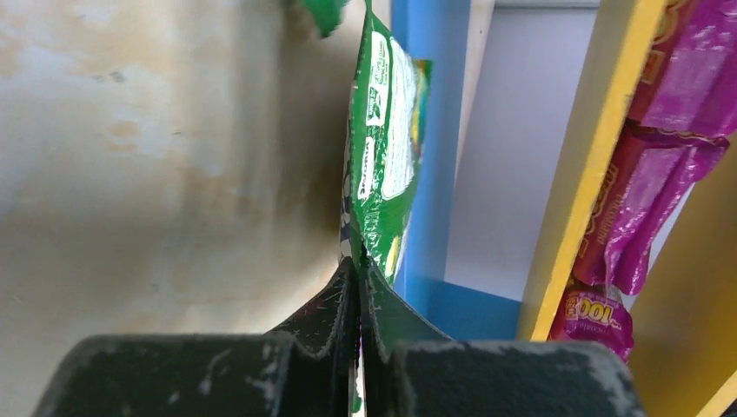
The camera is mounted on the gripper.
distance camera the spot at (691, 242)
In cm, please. 37.4 centimetres.
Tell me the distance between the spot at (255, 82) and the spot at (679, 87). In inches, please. 8.8 inches.
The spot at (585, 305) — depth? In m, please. 0.324 metres.
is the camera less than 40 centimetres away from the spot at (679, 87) Yes.
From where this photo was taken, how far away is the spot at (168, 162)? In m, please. 0.110 metres.
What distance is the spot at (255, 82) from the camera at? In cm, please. 13.7 centimetres.
